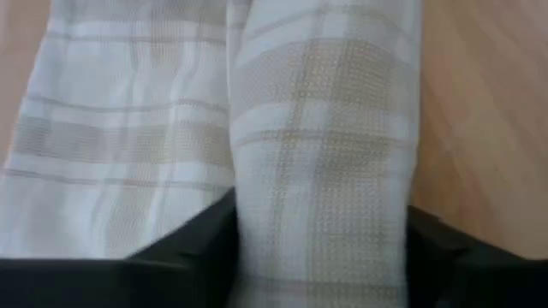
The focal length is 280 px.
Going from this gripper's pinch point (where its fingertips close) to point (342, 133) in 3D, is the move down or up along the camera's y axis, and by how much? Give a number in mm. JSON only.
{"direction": "up", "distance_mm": 25}

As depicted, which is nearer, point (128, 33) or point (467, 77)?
point (467, 77)

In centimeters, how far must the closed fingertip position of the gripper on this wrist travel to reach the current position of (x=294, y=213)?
3.7

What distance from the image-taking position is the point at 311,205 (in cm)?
7.3

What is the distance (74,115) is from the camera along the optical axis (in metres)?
0.157

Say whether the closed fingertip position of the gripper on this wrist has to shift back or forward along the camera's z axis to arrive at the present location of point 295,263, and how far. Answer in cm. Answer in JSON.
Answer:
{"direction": "back", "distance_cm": 3.8}

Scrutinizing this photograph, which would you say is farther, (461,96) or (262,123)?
(461,96)

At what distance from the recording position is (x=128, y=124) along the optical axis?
0.491ft

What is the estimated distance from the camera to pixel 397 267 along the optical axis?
71mm

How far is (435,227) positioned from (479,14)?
11.3 centimetres

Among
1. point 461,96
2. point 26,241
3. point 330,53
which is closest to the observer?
point 330,53

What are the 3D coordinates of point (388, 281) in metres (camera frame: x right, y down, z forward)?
(0.028, 0.031, 0.070)

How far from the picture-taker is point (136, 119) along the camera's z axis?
149mm

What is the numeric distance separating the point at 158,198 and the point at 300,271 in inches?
3.39

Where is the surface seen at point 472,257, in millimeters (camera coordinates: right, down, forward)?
(41, 21, 57)

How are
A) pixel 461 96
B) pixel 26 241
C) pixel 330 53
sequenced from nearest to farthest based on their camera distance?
pixel 330 53 → pixel 461 96 → pixel 26 241

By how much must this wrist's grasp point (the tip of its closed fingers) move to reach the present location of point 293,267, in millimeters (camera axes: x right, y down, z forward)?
(-6, 9, -38)

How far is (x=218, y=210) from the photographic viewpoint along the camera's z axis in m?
0.083

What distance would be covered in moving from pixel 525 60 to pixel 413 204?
0.257ft

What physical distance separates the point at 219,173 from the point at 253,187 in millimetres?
52

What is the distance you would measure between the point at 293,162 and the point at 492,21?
0.123 meters

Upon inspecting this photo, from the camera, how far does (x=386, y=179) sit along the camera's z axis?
0.243ft

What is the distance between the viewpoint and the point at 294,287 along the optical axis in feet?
0.233

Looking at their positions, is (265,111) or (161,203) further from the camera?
(161,203)

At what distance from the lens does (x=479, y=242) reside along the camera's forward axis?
2.52 inches

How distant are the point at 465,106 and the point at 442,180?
0.112ft

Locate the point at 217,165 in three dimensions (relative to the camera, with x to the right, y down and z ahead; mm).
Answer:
(-27, 4, 127)
